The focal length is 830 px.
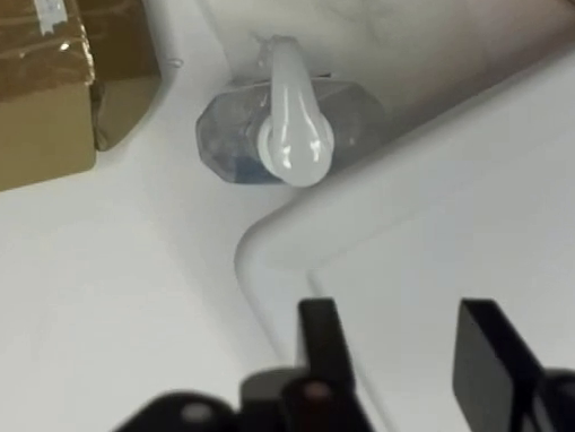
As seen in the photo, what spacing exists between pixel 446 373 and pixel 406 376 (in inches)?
0.63

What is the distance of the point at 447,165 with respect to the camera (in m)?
0.309

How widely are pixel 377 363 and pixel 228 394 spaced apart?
15.1cm

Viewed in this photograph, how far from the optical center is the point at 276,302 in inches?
12.32

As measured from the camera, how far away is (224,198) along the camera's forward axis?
43.3 cm

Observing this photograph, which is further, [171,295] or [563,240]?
[171,295]

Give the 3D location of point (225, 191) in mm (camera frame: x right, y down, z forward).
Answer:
(-33, -12, 432)

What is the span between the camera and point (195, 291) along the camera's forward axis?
44.0 centimetres

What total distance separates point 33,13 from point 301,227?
0.498ft

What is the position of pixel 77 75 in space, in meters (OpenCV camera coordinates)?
(-0.091, -0.060, 0.356)

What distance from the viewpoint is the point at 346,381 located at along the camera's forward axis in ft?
0.436

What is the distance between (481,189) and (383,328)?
0.064 m

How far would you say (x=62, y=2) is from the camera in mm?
351

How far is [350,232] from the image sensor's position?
31.0 cm

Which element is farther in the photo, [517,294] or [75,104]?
[75,104]

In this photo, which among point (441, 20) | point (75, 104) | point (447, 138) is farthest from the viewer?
point (441, 20)

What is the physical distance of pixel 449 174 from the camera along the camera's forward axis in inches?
12.19

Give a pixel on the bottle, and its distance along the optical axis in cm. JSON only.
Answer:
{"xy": [296, 130], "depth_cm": 25.2}
